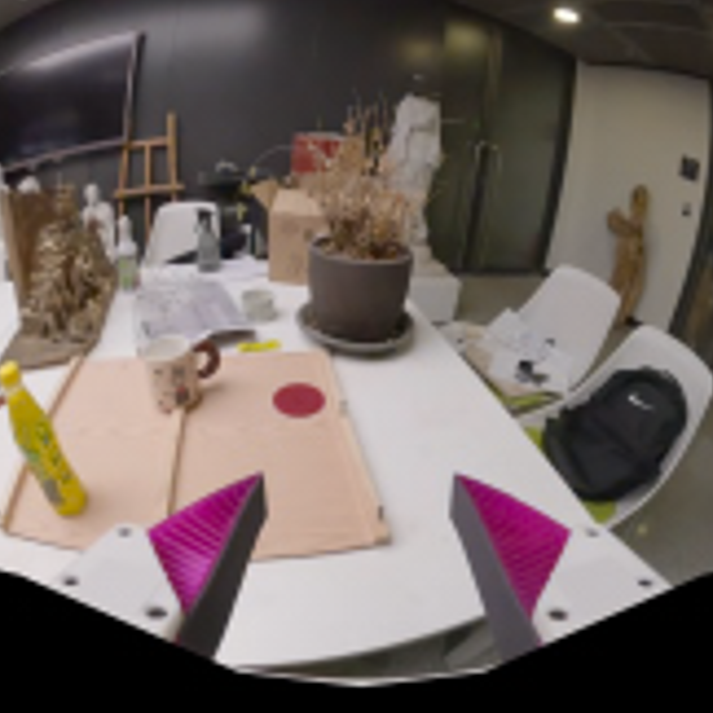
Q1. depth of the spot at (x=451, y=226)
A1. 3.397 m or so.

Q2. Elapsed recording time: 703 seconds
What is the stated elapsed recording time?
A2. 703 seconds

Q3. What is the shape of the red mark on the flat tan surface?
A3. Round

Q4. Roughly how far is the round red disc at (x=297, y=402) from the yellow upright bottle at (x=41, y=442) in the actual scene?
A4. 0.432 m

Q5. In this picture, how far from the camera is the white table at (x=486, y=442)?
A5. Close to 0.619 m.

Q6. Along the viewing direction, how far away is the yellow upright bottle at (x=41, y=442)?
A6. 0.329 m, roughly.

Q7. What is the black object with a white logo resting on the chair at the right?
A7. It is a backpack.

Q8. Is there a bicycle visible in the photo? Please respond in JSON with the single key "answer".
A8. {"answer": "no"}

